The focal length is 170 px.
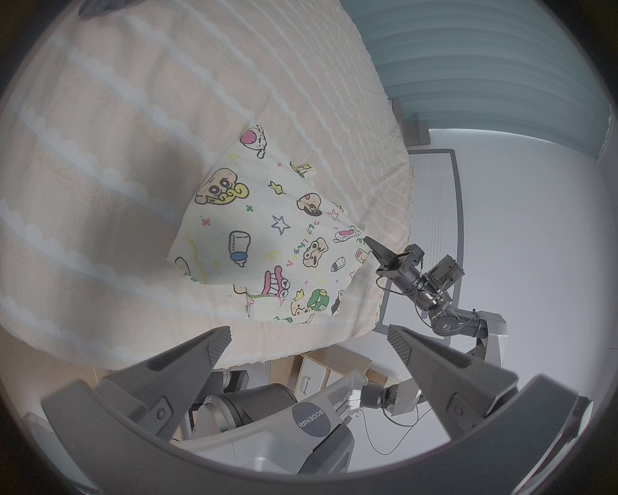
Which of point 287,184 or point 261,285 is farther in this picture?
point 287,184

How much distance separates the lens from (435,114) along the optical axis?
1.029 m

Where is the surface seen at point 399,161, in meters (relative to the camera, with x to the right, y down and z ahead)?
(0.496, -0.466, 0.774)

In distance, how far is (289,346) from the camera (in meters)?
0.310

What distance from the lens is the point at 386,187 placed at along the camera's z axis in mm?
688

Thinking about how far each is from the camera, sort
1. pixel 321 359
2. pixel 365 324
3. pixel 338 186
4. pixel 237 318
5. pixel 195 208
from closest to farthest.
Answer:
pixel 195 208
pixel 237 318
pixel 338 186
pixel 365 324
pixel 321 359

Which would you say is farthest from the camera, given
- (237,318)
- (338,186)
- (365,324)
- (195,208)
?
(365,324)

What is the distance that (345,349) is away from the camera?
112.1cm

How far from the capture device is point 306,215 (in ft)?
0.737

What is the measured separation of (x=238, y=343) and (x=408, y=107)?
199.2 centimetres

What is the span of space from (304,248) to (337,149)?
275 mm

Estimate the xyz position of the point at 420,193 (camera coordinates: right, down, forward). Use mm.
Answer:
(835, -406, 1067)

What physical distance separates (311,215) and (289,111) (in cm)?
18.7

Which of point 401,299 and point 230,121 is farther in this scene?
point 401,299

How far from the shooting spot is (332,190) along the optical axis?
360 millimetres

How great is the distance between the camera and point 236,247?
0.495ft

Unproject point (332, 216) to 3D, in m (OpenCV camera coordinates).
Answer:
(0.040, -0.050, 0.266)

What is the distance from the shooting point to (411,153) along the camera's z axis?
1.204 metres

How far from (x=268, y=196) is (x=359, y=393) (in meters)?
0.559

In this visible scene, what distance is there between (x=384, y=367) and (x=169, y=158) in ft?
4.508

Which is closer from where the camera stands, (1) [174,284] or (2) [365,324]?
(1) [174,284]

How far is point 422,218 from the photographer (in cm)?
101.1

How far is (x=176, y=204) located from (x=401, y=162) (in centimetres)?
99.8
